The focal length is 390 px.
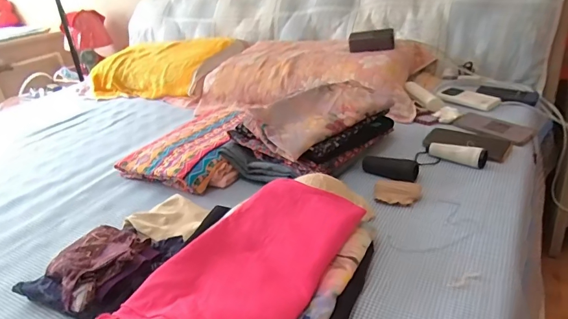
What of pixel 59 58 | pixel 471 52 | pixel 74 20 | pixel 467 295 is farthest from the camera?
pixel 59 58

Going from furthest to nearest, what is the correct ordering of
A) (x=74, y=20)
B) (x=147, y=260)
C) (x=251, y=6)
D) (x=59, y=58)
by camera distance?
(x=59, y=58) > (x=74, y=20) > (x=251, y=6) > (x=147, y=260)

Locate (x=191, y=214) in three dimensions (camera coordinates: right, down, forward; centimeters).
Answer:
(-16.3, 9.6, 68.6)

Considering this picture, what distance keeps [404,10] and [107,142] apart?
987 mm

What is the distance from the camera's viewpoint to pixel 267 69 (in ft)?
3.891

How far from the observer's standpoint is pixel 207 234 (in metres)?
0.549

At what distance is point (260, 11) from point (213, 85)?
0.480 m

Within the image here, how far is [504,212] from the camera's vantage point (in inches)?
26.23

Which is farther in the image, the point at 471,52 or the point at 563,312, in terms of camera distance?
the point at 471,52

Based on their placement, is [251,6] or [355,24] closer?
[355,24]

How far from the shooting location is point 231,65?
124.4cm

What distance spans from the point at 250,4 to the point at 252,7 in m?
0.032

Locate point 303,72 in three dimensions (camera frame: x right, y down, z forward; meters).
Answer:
(0.055, -0.250, 1.124)

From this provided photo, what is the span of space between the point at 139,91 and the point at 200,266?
1.095m

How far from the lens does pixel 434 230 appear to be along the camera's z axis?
611 millimetres

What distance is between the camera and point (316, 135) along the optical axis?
0.736 metres

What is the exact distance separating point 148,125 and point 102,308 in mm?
733

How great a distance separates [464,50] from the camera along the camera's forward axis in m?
1.230

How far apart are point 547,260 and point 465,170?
2.124ft

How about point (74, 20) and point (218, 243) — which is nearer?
point (218, 243)

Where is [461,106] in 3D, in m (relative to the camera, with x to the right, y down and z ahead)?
(0.445, -0.134, 0.979)

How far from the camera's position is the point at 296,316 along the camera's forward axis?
18.12 inches

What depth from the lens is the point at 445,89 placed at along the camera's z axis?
107.5 centimetres
